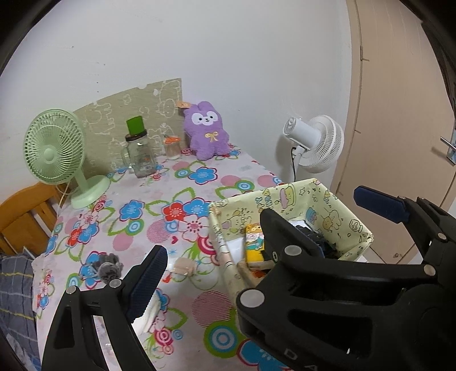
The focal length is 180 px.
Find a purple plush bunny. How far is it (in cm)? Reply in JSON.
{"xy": [203, 126], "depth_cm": 53.1}
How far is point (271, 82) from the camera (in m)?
0.634
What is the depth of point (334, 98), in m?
0.817
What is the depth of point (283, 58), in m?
0.574
